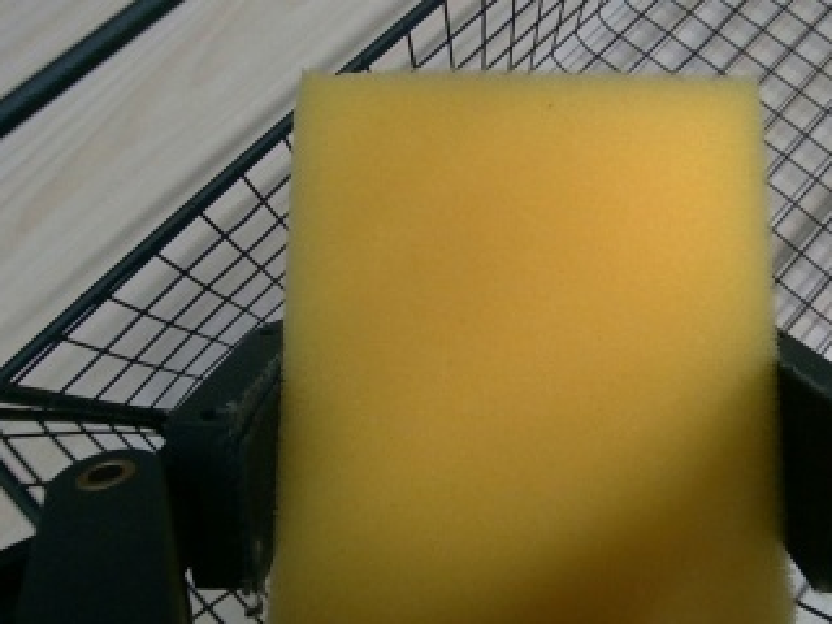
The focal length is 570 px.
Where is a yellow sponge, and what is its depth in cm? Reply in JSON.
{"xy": [529, 435], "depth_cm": 7.2}
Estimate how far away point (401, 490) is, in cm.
7.1
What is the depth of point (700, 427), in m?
0.07
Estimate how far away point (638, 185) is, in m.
0.08
